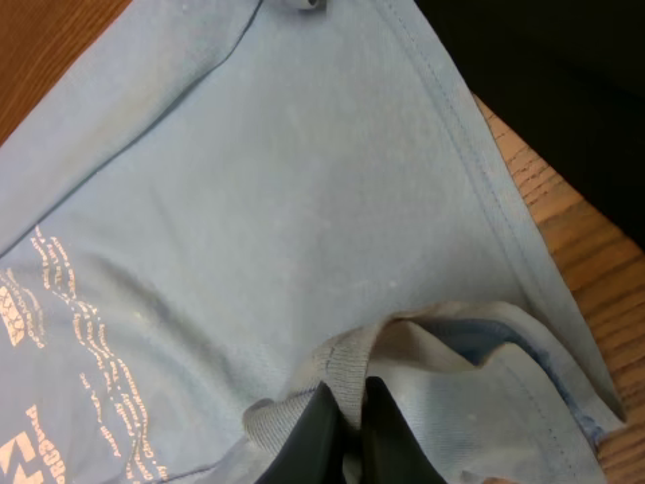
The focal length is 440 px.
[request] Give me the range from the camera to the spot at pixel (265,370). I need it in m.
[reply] Approx. 0.219 meters.
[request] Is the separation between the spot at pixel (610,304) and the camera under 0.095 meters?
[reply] Nope.
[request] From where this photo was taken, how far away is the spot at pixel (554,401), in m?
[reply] Approx. 0.158 meters.
